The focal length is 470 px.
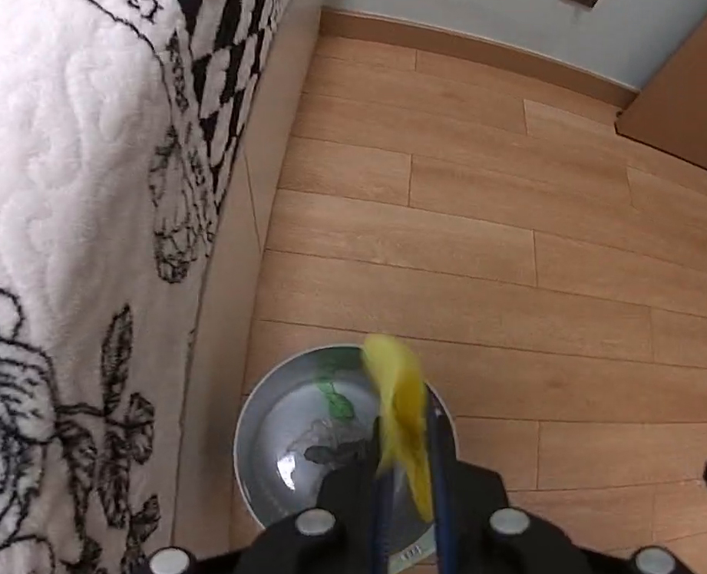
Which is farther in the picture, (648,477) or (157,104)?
(648,477)

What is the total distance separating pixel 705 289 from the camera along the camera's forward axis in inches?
35.32

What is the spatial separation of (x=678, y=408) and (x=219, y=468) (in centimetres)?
87.5

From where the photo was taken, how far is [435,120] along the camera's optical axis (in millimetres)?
951

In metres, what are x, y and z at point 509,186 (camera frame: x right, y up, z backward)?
(0.313, 0.208, -0.911)

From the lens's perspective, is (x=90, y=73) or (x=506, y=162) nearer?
(x=90, y=73)

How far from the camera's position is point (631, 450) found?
74.2 cm

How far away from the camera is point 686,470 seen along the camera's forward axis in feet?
2.42

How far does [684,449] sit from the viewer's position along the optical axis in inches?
29.64

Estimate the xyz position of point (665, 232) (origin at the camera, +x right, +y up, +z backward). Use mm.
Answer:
(729, 142, -935)

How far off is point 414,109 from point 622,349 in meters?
0.66

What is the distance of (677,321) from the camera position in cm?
85.4

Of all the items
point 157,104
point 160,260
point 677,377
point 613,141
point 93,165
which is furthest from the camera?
point 613,141

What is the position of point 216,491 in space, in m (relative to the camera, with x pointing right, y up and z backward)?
(-0.168, -0.236, -0.503)

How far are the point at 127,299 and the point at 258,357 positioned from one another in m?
0.56

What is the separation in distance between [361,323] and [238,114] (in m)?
0.48

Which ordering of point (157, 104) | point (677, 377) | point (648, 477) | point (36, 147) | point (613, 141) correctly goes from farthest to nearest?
point (613, 141), point (677, 377), point (648, 477), point (157, 104), point (36, 147)

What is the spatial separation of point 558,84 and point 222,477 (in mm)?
1138

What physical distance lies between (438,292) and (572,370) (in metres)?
0.29

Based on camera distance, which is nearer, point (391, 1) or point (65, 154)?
point (65, 154)

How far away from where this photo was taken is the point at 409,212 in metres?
0.86

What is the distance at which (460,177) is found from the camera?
90.5 cm

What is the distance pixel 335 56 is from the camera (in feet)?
3.25
